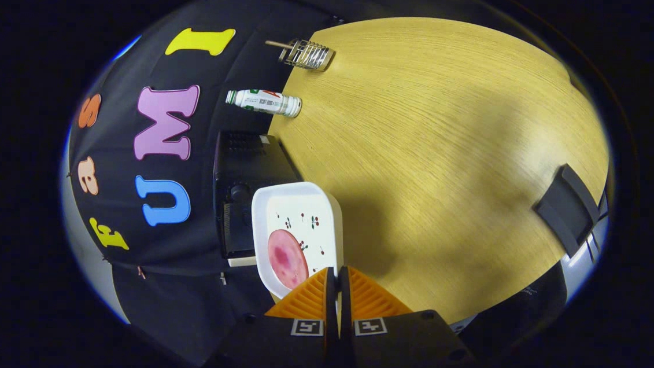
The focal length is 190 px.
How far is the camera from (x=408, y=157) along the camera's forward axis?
8.81 inches

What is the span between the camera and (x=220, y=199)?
0.338 m

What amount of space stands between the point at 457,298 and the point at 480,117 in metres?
0.251

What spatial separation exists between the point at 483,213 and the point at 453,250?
61 mm

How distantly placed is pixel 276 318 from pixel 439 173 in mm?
217

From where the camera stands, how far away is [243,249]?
507 mm

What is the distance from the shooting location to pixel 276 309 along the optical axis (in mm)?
80

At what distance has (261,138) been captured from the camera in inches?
19.88

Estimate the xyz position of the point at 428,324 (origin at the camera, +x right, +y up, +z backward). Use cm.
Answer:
(4.3, -6.9, -5.0)

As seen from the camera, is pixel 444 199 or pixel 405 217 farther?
pixel 405 217

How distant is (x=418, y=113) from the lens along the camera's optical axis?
0.207 m

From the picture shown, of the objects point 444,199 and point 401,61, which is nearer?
point 444,199

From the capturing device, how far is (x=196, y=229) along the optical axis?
872mm

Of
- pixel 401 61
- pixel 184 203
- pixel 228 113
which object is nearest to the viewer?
pixel 401 61

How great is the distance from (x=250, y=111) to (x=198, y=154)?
0.309 metres

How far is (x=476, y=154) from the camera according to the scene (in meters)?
0.152

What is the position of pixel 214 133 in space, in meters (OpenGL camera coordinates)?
(-0.477, 0.245, -0.673)

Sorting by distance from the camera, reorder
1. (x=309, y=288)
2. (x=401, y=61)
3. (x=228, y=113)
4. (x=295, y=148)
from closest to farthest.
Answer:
(x=309, y=288) → (x=401, y=61) → (x=295, y=148) → (x=228, y=113)

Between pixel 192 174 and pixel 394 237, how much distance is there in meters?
0.871

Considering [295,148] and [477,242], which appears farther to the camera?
[295,148]

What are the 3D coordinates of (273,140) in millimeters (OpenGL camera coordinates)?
(-153, 142, -517)

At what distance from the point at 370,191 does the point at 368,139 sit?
0.091 metres

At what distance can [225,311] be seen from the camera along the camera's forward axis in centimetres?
72.0
